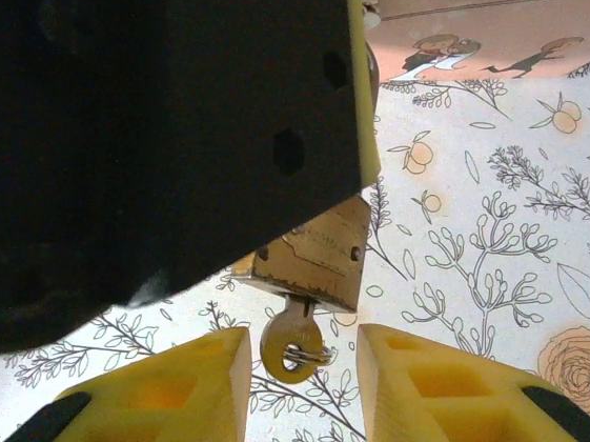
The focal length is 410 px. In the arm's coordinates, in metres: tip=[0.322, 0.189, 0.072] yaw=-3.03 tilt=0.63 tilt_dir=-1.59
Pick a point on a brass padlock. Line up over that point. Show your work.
Brass padlock: pixel (317, 258)
Where the gripper would land: (304, 345)
Gap right in the image ~ 0.001 m
Gap up in the image ~ 0.020 m
Image right, in the arm's axes = (cos(yaw), sin(yaw)) = (cos(-3.03), sin(-3.03)) = (-0.994, -0.111)
Image up, in the arm's axes = (-sin(yaw), cos(yaw)) = (0.111, -0.994)
Move = gap right * image right + gap up * image up = 0.001 * (-0.994, -0.111) + 0.020 * (0.111, -0.994) = (0.001, -0.020) m
New position = tip + move = (0.322, 0.189) + (0.001, -0.020) = (0.323, 0.169) m
Distance to move = sqrt(0.001**2 + (-0.020)**2) = 0.02002 m
Lined up to begin with (within 0.02 m)? 0.02002 >= 0.02, so no
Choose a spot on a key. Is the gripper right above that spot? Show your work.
Key: pixel (291, 341)
Where the gripper would land: (304, 345)
Gap right in the image ~ -0.004 m
Gap up in the image ~ 0.003 m
Image right, in the arm's axes = (cos(yaw), sin(yaw)) = (cos(-3.03), sin(-3.03)) = (-0.994, -0.111)
Image up, in the arm's axes = (-sin(yaw), cos(yaw)) = (0.111, -0.994)
Move = gap right * image right + gap up * image up = -0.004 * (-0.994, -0.111) + 0.003 * (0.111, -0.994) = (0.004, -0.003) m
New position = tip + move = (0.322, 0.189) + (0.004, -0.003) = (0.326, 0.186) m
Distance to move = sqrt(0.004**2 + (-0.003)**2) = 0.005 m
Lined up (within 0.02 m)? 0.005 < 0.02, so yes
